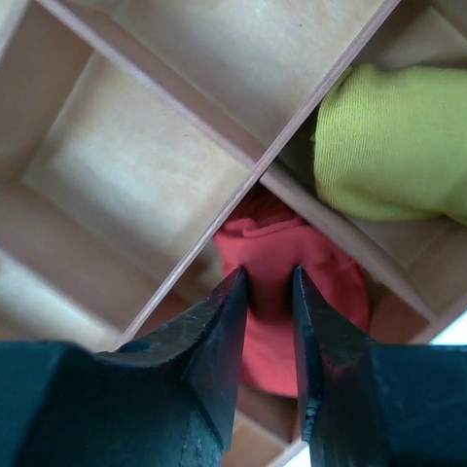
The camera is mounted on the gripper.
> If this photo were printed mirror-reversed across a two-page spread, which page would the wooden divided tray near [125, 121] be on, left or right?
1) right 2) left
1
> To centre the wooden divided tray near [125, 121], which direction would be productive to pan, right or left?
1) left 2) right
1
